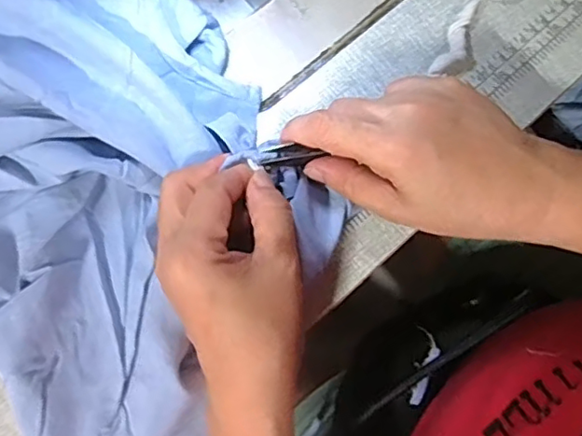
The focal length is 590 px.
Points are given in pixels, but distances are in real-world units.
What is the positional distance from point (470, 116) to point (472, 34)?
0.352ft

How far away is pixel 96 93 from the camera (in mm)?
318

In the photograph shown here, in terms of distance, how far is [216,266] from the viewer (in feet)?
0.903

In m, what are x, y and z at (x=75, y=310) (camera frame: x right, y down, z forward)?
(-0.115, 0.046, 0.329)

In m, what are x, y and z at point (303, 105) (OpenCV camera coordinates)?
(0.008, -0.072, 0.359)

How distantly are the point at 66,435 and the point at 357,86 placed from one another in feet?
0.807

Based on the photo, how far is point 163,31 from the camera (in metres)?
0.337

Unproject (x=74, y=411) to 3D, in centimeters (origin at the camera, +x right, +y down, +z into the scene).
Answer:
(-10.8, 9.2, 31.6)

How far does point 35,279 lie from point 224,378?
0.111 meters

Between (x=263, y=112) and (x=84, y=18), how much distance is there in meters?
0.118

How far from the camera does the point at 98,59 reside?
0.320 m

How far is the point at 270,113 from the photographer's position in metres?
0.359

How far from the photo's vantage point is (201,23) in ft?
1.145

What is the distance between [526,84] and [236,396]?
0.250m

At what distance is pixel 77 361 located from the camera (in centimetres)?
32.3

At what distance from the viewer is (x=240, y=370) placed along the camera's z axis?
0.289 m

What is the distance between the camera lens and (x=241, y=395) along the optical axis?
29.1cm

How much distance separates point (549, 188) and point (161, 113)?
205mm
